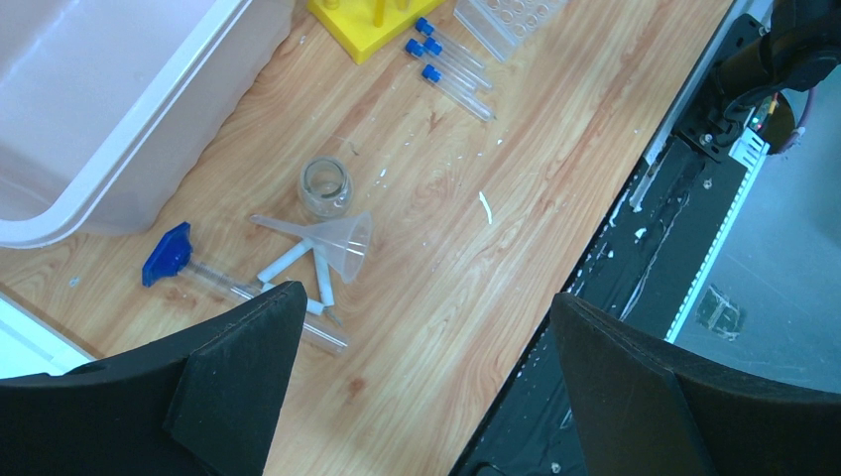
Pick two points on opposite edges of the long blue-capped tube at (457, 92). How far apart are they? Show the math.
Physical size ≈ 8.5 cm
Opposite edges: (424, 68), (492, 118)
Apparent size = sqrt((492 - 424)^2 + (118 - 68)^2) = 84 px
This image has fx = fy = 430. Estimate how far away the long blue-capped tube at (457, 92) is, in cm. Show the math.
Depth = focal length * physical size / apparent size = 430 * 8.5 / 84 = 43.5 cm
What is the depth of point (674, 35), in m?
0.506
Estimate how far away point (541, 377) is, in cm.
41.5
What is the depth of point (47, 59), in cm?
36.1
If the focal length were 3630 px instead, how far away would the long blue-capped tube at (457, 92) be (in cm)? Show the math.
Depth = focal length * physical size / apparent size = 3630 * 8.5 / 84 = 367.3 cm
